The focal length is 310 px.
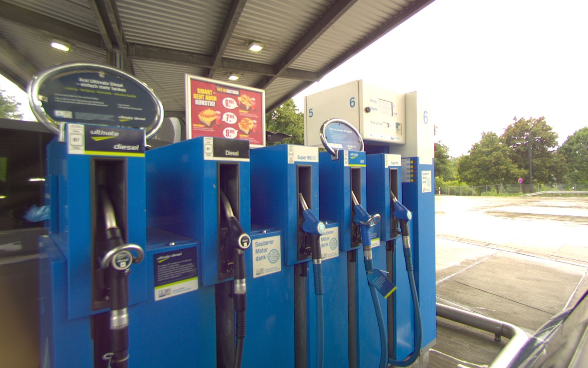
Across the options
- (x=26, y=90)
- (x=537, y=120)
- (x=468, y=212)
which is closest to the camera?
(x=26, y=90)

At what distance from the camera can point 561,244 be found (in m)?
7.72

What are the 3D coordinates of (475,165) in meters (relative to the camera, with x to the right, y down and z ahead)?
(29.66, -2.83, 51.46)

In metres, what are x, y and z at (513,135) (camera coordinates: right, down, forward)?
(35.72, -7.61, 51.35)

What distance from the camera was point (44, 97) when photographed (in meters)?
12.7

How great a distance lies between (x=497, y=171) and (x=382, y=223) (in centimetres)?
4753

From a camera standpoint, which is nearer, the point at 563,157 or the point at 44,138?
the point at 44,138

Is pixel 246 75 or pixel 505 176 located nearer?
pixel 246 75

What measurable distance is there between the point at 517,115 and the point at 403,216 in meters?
52.6

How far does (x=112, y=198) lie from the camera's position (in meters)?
1.43

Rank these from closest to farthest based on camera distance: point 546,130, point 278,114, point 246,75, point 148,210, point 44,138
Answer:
point 246,75 < point 278,114 < point 44,138 < point 148,210 < point 546,130

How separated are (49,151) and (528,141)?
199 feet

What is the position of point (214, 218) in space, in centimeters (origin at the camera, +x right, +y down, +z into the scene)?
(-89, 37, 350)

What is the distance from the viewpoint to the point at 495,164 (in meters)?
49.0

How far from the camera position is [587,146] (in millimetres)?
48438

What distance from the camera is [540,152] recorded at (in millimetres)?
48921

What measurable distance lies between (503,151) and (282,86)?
185 feet

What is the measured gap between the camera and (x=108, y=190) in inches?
58.6

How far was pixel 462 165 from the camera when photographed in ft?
182

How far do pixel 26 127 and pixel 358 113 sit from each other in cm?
206

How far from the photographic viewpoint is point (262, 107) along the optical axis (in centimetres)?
154

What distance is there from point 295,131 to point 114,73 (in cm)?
81

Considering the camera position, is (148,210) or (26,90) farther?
(26,90)
